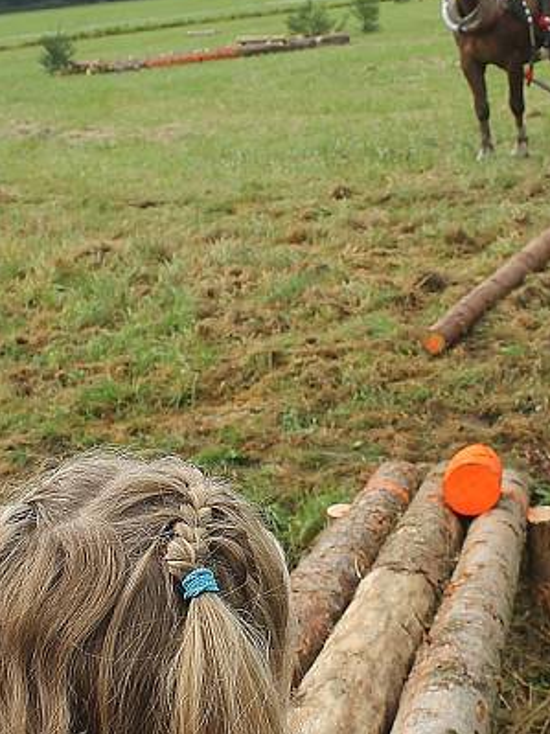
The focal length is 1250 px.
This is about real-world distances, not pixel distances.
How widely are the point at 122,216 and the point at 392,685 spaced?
6.84 m

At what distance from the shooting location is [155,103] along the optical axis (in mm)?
16820

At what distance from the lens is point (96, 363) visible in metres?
7.05

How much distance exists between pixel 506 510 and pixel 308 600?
0.98 m

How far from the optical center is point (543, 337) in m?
6.41

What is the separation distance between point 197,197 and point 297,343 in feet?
12.2

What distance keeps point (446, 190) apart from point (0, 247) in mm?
3287

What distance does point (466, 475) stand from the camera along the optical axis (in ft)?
15.7

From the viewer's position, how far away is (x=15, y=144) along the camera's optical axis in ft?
47.2

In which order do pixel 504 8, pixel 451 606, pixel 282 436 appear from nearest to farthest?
pixel 451 606 < pixel 282 436 < pixel 504 8

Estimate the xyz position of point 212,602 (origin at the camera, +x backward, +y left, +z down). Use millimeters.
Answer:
(-1318, 67, 250)

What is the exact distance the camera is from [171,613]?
1.34 m

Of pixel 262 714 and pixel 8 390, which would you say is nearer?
pixel 262 714

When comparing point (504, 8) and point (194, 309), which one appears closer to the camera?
point (194, 309)

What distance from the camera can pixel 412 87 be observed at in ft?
50.7

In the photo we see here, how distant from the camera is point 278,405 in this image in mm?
6242

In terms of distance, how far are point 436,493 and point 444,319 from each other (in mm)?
1798

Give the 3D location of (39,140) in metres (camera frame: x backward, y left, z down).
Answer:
(-14.52, 2.62, -2.50)

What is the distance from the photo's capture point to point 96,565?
53.1 inches

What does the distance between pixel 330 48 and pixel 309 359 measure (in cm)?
1648

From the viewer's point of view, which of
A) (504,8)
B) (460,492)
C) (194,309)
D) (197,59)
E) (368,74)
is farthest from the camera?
(197,59)

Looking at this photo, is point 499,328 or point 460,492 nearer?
point 460,492

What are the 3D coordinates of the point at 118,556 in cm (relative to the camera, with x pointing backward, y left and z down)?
(-136, 17, 21)
